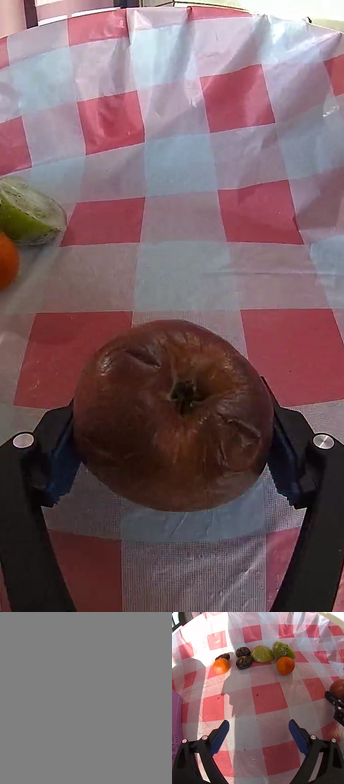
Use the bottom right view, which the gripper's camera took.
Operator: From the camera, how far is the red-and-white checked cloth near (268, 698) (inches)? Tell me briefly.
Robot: 5.7 inches from the camera.
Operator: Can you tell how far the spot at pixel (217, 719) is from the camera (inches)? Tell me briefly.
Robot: 5.2 inches from the camera.
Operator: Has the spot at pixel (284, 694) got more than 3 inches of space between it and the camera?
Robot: yes
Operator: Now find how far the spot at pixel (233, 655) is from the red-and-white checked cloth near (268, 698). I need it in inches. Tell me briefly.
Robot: Best guess: 6.5 inches.
